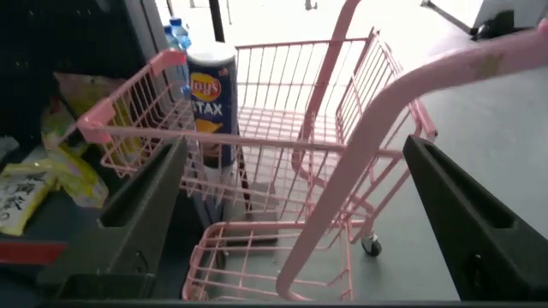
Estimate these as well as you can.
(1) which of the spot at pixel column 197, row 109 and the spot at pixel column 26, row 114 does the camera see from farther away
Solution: The spot at pixel column 26, row 114.
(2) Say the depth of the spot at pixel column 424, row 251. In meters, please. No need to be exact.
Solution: 0.95 m.
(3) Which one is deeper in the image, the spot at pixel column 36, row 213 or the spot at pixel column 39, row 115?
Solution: The spot at pixel column 39, row 115.
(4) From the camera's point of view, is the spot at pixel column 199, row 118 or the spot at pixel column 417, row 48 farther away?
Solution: The spot at pixel column 417, row 48.
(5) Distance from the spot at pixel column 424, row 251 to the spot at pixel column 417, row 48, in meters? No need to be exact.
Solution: 1.87 m.
